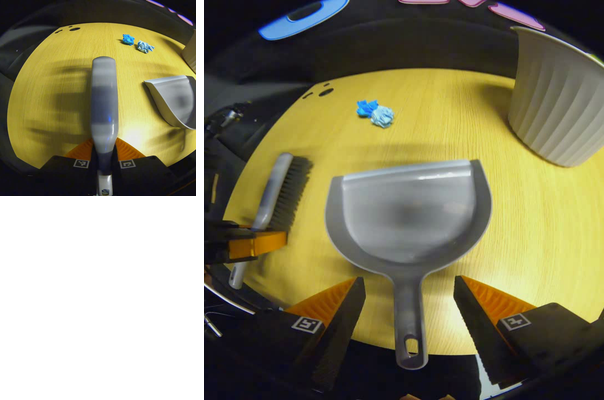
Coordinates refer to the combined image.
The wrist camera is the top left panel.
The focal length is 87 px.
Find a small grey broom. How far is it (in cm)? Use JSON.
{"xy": [104, 95], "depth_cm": 10.9}
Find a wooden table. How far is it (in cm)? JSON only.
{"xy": [44, 103], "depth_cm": 15.4}
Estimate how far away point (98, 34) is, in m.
0.23
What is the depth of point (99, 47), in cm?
20.5
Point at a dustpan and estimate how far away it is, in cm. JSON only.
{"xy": [176, 100], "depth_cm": 16.8}
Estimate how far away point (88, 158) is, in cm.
7.7
